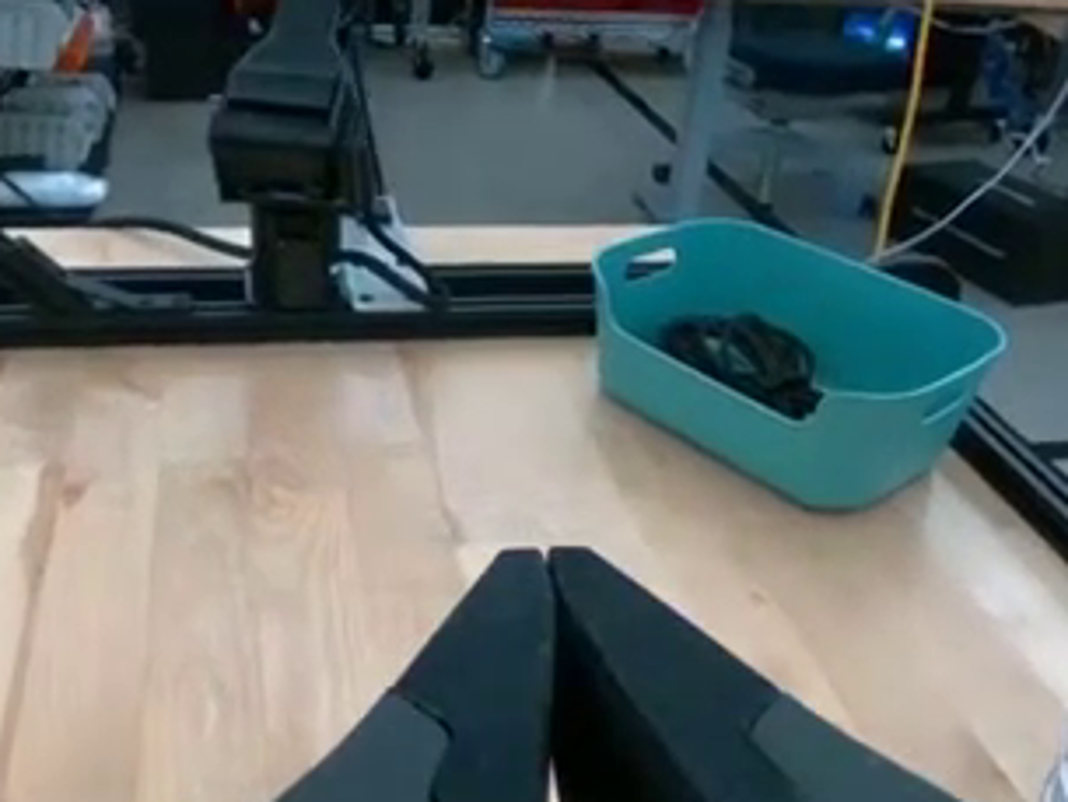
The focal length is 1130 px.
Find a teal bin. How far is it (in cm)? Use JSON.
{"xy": [842, 429], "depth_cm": 53.6}
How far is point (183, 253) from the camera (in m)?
0.770
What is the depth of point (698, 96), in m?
2.829
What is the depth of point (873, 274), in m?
0.634
